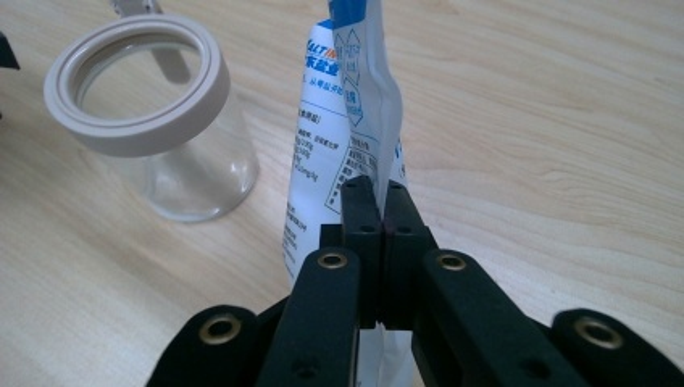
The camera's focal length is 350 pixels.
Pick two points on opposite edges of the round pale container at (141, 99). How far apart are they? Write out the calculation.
Actual size: about 7.3 cm
Edge pixels: (115, 167), (220, 53)
Apparent size = sqrt((220 - 115)^2 + (167 - 53)^2) = 155 px
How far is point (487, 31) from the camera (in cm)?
31.4
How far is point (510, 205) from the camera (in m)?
0.231
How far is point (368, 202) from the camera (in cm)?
9.7
